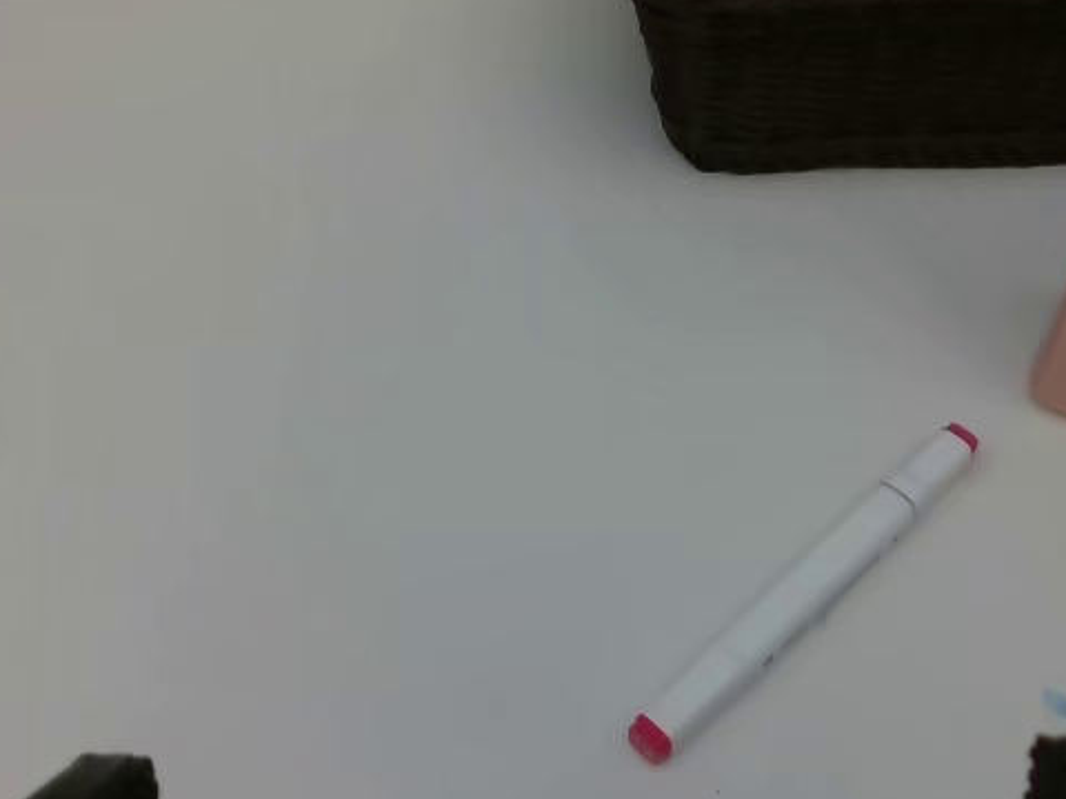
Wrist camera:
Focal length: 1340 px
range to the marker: 383 millimetres.
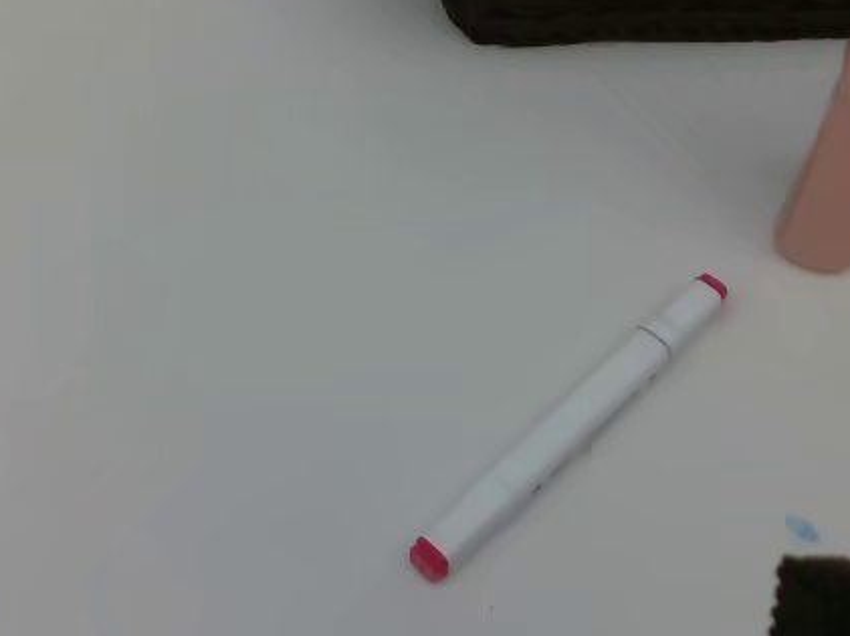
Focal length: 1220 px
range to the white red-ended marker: 384 millimetres.
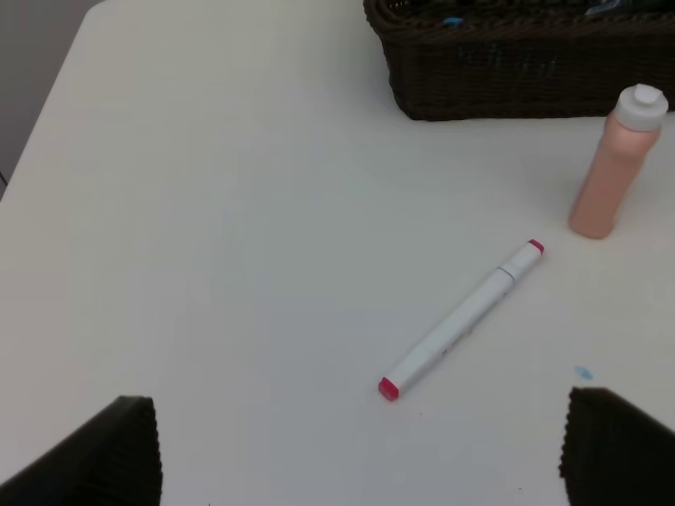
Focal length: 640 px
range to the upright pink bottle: 420 millimetres.
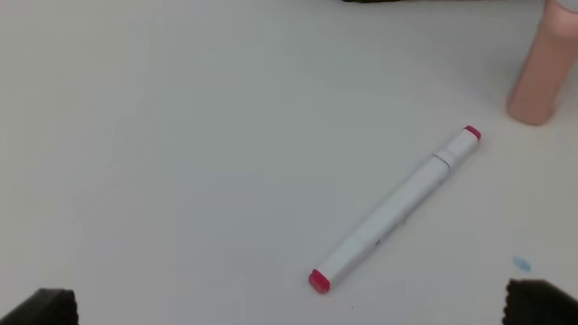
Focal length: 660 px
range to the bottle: 417 millimetres.
